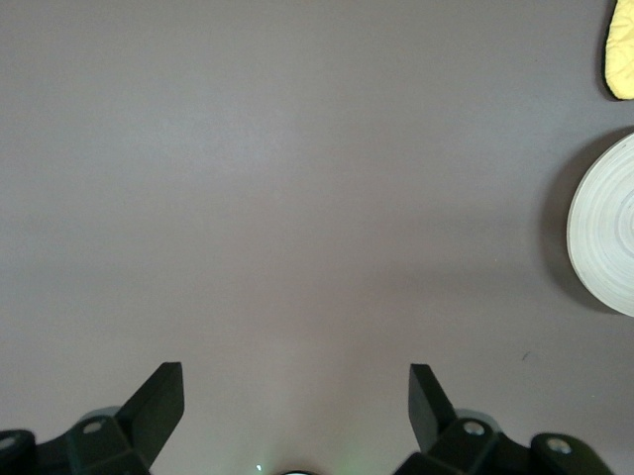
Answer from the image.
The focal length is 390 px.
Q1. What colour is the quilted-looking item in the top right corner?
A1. The item in the top right corner is yellow.

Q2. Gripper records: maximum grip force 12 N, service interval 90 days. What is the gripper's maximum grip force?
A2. 12 N

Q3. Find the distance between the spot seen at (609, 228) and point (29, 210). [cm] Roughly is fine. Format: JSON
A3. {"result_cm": 94}

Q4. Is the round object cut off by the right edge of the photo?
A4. Yes, it is.

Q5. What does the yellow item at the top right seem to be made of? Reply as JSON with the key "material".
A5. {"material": "fabric"}

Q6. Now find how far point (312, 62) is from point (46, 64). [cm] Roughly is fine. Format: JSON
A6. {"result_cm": 42}

